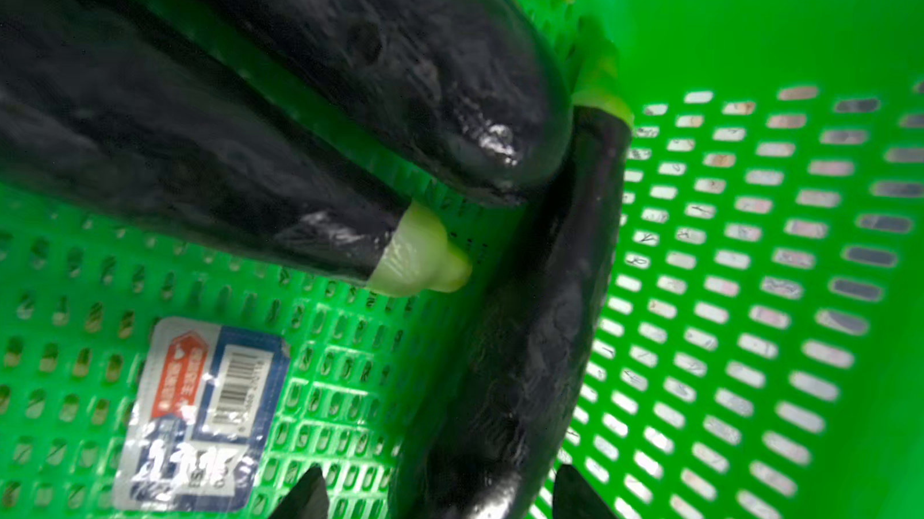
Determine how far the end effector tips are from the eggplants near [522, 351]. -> 1.5 inches.
